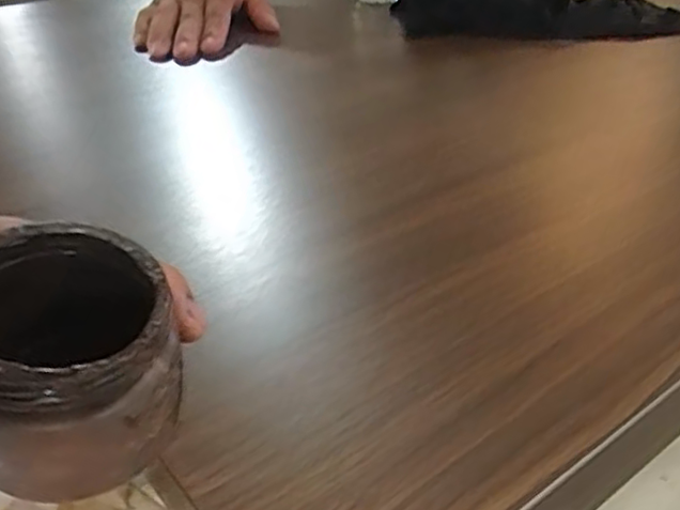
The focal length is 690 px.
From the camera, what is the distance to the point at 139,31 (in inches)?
26.99

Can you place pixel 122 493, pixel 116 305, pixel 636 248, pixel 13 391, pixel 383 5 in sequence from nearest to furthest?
pixel 13 391 < pixel 116 305 < pixel 122 493 < pixel 636 248 < pixel 383 5

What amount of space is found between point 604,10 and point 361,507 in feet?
2.113

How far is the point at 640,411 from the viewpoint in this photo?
0.795 ft

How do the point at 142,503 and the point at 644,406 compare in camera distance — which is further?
the point at 142,503

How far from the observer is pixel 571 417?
9.63 inches

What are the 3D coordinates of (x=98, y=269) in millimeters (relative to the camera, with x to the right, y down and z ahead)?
(-67, 5, 202)

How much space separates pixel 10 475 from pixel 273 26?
59.1cm

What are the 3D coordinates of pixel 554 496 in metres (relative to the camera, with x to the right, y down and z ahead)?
(0.072, 0.081, 0.222)

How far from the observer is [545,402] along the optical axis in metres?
0.253

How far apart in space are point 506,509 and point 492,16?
0.580 meters

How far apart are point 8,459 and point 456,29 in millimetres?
606

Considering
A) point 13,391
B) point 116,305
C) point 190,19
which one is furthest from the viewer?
point 190,19

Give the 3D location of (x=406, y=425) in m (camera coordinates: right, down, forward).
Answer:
(0.025, 0.063, 0.249)

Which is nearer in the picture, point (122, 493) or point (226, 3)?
point (122, 493)

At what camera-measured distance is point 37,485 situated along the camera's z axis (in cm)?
18.0

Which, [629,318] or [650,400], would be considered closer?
[650,400]

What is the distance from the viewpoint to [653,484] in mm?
1373

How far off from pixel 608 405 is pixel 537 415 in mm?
27

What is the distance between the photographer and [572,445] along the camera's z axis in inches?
9.17

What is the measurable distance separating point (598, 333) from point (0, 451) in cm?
22.7

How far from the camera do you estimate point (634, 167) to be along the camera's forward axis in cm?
41.3

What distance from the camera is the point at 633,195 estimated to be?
0.392 meters
